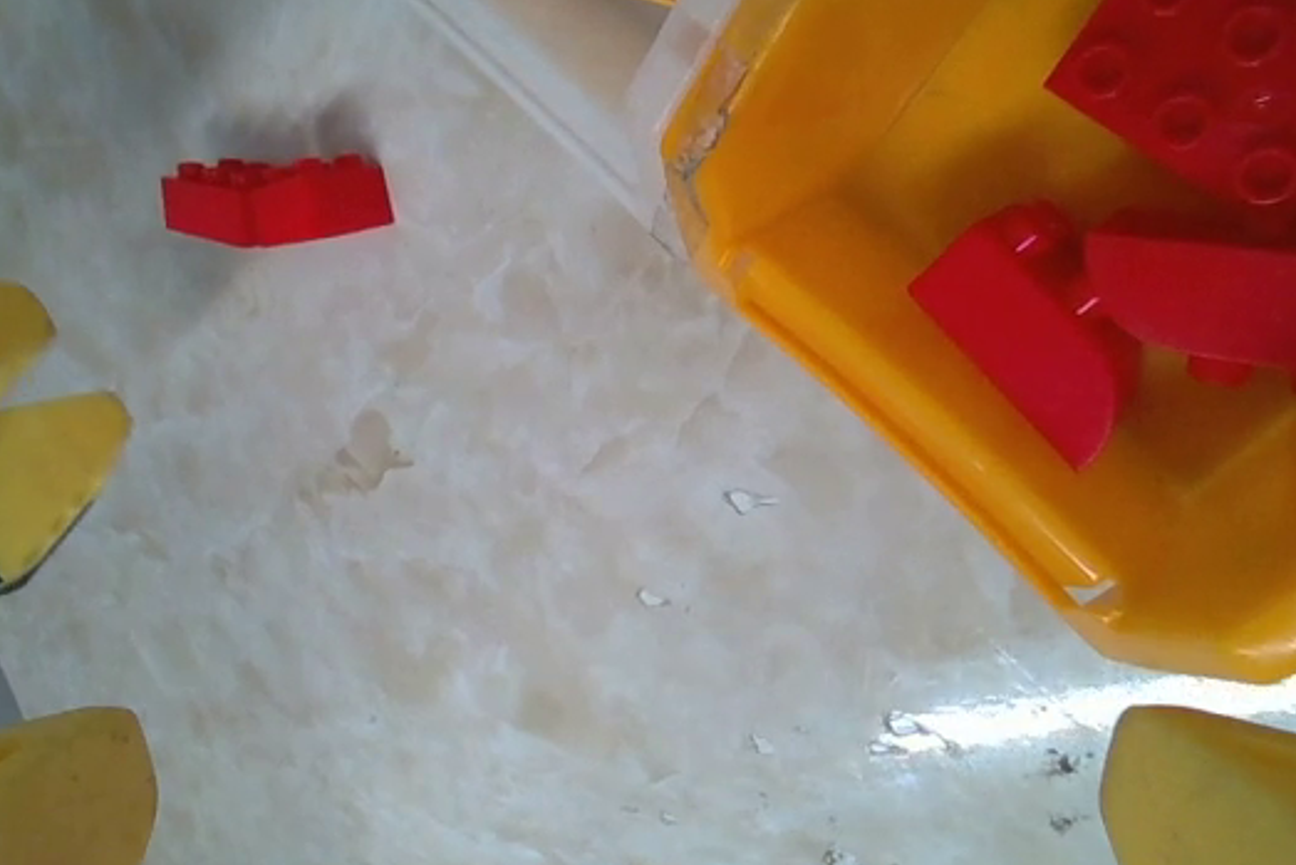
The width across the red lego works out to 0.026m.
